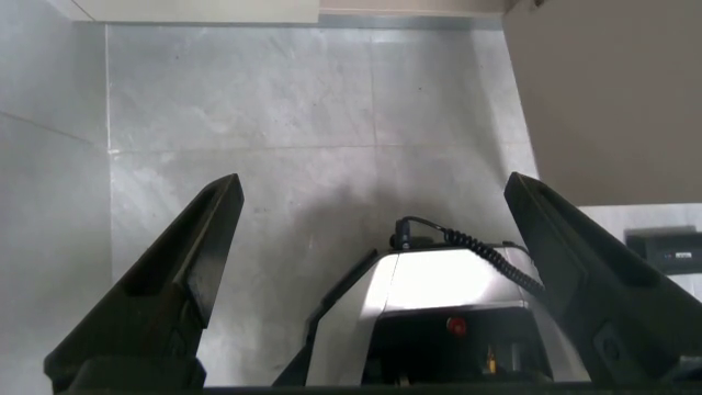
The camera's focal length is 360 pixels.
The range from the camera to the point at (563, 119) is 65.4 cm.
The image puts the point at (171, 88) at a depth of 74.5 cm.
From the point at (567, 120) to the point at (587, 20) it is 16.4 cm.
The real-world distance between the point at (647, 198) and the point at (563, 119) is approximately 20.2 cm.
